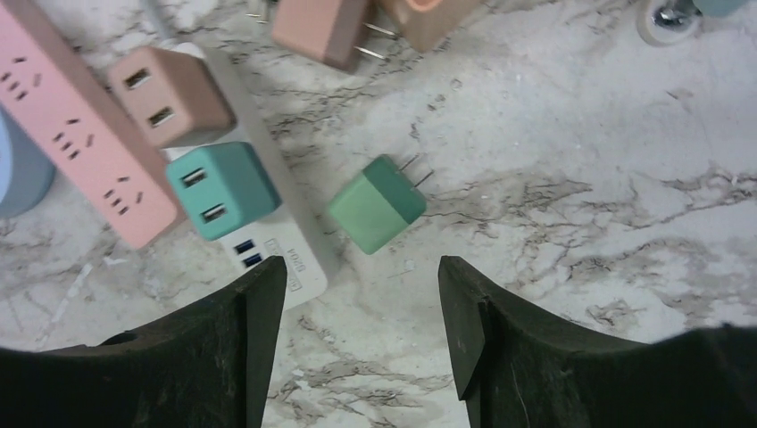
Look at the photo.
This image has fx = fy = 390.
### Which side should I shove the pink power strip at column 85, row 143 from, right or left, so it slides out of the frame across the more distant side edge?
left

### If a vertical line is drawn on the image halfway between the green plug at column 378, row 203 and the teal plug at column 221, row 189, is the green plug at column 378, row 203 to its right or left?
right

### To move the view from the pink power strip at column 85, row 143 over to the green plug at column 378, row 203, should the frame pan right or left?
right

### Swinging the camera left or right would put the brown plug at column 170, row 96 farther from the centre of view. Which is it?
right

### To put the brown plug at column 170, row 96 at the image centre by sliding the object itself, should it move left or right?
right

